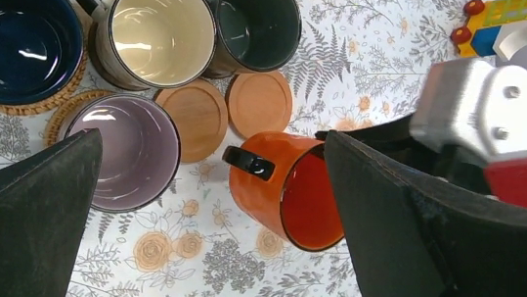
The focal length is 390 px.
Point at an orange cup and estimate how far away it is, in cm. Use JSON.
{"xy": [280, 184], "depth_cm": 28.3}
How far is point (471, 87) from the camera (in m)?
0.165
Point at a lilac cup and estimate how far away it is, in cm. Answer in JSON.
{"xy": [139, 132], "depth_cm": 36.6}
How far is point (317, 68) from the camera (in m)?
0.495
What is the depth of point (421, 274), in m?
0.081
